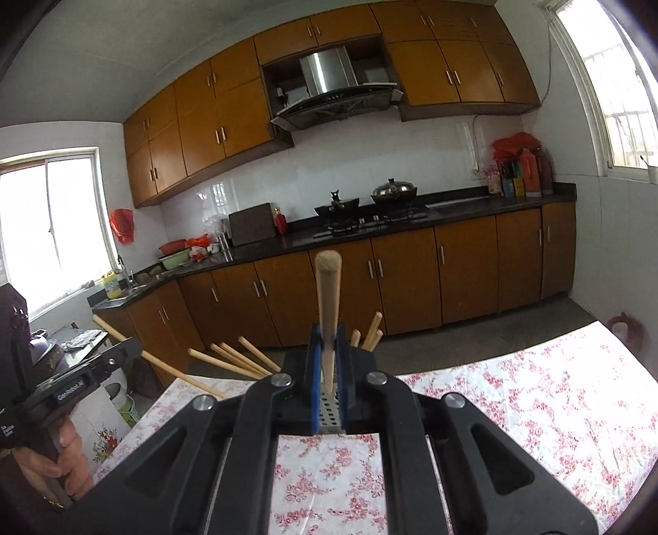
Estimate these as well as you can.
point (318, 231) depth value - 1.8 meters
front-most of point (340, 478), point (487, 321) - Point (340, 478)
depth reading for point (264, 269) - 1.6 meters
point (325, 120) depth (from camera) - 1.7 meters
